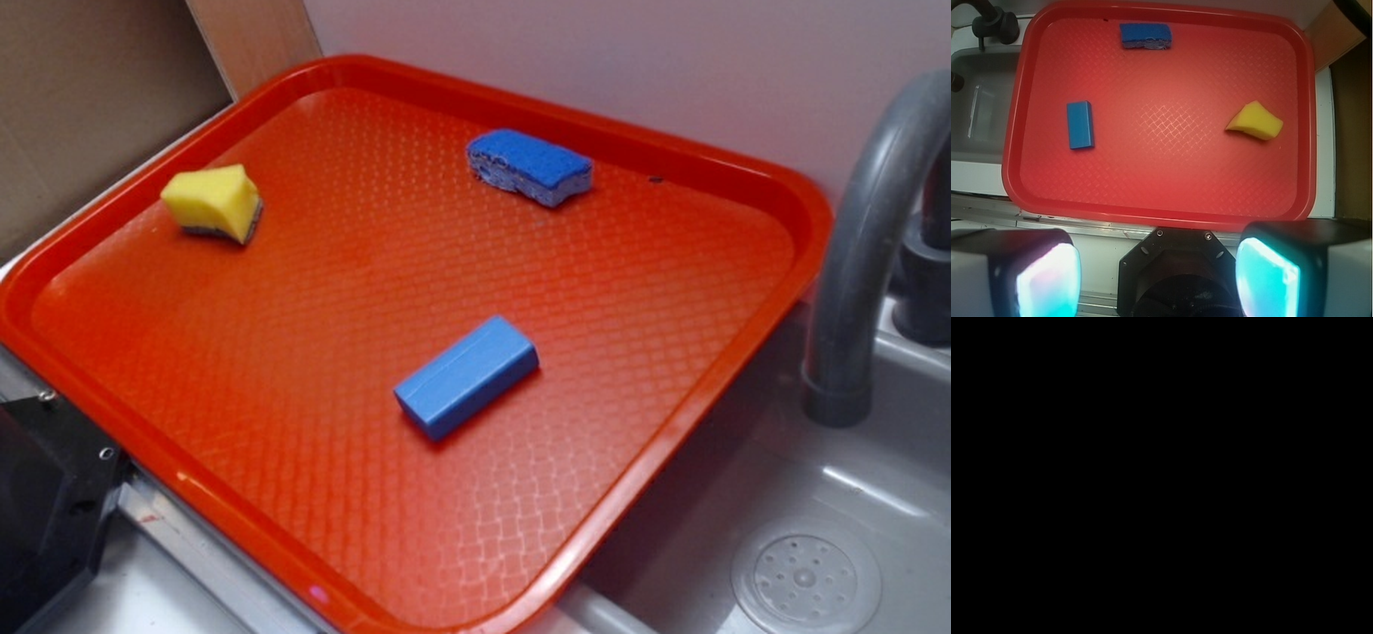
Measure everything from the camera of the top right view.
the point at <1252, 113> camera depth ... 26 cm
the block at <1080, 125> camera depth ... 28 cm
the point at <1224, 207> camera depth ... 28 cm
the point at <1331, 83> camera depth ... 30 cm
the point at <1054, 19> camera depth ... 31 cm
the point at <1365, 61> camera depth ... 24 cm
